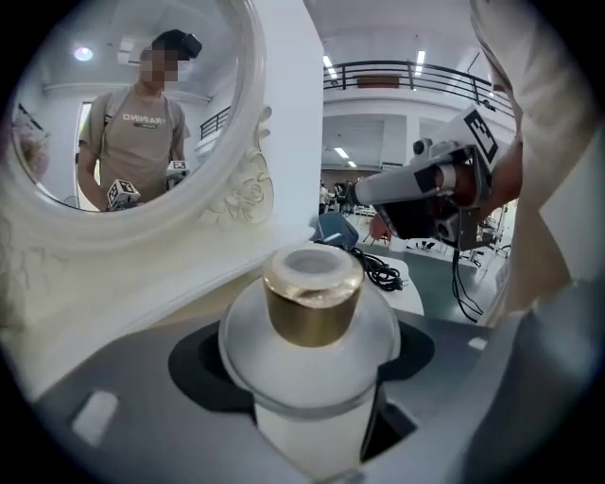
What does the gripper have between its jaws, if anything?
a white bottle
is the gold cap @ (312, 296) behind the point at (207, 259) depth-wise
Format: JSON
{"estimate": false}
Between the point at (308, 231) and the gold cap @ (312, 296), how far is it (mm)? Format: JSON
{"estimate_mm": 321}
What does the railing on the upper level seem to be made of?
It seems to be made of dark metal.
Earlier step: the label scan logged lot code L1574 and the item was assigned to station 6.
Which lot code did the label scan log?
The label scan logged lot code L1574.
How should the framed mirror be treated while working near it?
Keep the gripper and anything it carries clear of the mirror so the glass doesn't get knocked or scratched.
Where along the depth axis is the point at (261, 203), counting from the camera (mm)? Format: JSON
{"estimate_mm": 355}
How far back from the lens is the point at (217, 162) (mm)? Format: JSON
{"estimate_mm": 227}
